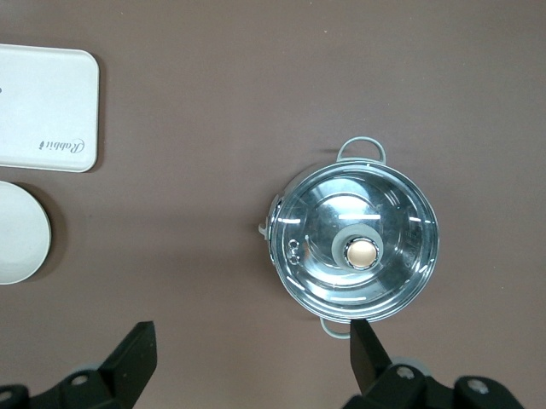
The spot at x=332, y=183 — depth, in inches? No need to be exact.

21 inches

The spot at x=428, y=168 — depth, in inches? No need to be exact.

23 inches

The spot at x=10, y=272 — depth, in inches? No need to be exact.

25 inches

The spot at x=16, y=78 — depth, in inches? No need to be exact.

24 inches

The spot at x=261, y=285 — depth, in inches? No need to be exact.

25 inches

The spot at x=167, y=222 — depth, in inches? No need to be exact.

25 inches

